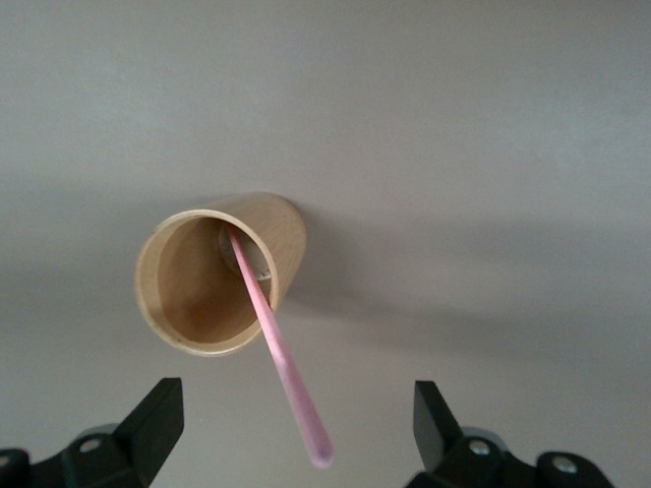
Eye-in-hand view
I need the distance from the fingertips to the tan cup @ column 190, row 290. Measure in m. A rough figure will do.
0.14
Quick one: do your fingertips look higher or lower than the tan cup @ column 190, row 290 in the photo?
lower
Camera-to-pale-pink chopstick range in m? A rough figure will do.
0.15
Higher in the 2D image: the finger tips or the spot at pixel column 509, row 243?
the spot at pixel column 509, row 243
